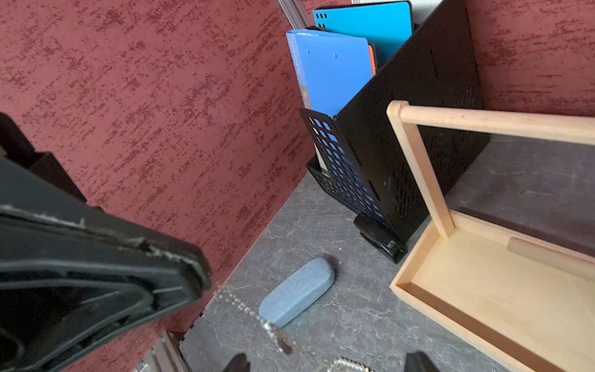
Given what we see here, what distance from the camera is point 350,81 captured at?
417 mm

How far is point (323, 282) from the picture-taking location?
0.52 metres

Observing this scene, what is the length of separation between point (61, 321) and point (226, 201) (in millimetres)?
658

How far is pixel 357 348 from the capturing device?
449mm

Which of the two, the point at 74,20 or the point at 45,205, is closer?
the point at 45,205

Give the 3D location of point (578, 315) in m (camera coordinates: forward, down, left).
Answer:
(0.318, 0.142, -0.330)

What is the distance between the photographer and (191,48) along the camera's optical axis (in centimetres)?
65.6

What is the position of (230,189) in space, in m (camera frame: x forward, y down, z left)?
(0.762, 0.009, 0.160)

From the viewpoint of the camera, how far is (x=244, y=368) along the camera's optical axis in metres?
0.09

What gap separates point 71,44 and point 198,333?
55.3 cm

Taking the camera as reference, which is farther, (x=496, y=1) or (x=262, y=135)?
(x=262, y=135)

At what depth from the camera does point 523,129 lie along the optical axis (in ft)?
0.78

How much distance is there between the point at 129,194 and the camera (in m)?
0.64

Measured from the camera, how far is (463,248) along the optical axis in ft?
1.46

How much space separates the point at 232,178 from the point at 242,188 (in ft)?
0.12

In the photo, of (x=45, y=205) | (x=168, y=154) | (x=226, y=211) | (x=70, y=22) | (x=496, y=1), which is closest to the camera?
(x=45, y=205)

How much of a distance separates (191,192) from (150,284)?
648 millimetres
